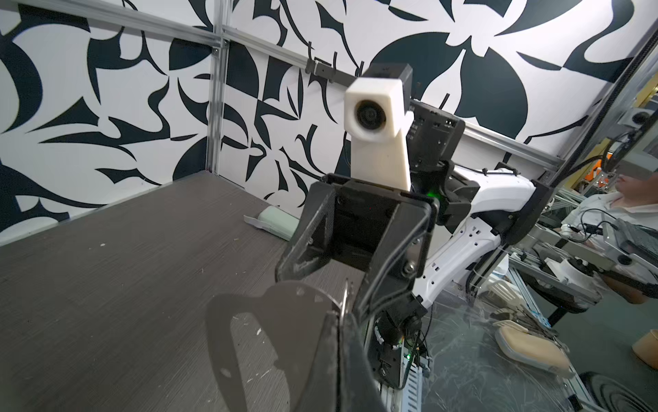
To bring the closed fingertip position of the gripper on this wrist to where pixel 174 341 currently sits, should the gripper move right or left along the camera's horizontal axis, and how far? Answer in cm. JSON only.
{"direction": "left", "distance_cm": 28.4}

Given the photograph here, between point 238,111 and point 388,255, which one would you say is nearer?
point 388,255

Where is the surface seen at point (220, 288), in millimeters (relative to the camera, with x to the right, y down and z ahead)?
(-258, 188, 506)

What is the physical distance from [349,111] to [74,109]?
67.2 cm

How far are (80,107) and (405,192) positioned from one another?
2.337ft

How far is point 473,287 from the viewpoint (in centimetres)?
74.8

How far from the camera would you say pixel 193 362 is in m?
0.386

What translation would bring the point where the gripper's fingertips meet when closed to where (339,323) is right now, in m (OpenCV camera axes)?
(0.002, -0.007, -0.009)

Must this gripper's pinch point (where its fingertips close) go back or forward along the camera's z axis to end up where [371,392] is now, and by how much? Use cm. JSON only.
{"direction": "back", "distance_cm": 3.6}

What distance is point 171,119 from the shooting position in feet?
2.297

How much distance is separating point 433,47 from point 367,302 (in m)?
0.658

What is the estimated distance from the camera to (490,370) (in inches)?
21.52

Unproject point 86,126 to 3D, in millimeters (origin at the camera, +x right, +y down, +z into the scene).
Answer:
(-569, -148, 519)

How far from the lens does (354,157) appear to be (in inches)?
7.35

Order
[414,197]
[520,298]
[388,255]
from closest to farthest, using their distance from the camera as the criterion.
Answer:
[388,255] < [414,197] < [520,298]

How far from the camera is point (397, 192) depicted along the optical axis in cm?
17.5

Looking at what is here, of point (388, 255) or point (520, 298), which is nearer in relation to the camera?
point (388, 255)

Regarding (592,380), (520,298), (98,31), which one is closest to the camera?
(98,31)

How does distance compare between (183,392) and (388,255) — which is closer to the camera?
(388,255)

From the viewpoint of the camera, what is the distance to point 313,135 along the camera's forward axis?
2.495ft

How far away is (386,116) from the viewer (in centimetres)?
14.4

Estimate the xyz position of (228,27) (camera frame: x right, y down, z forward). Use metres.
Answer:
(-0.335, -0.486, 0.705)

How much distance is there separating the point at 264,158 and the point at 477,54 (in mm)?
704

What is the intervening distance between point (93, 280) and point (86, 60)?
42.0 cm

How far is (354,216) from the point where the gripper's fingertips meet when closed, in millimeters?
102

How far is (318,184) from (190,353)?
414 mm

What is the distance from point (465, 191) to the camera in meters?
0.266
